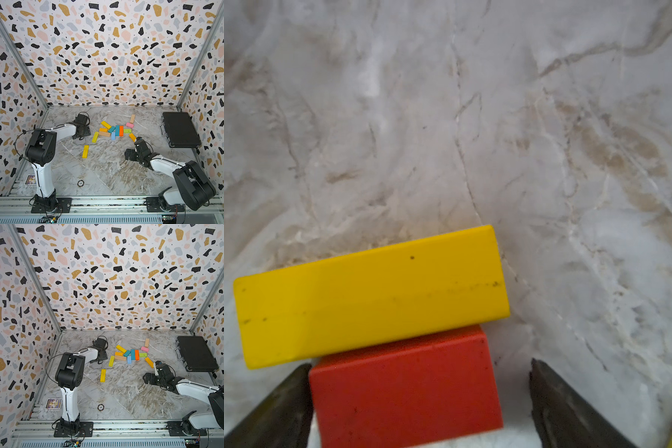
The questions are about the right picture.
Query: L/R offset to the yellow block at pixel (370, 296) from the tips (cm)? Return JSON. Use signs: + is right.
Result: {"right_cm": -1.7}
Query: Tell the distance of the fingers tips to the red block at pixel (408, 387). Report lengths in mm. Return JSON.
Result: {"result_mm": 19}
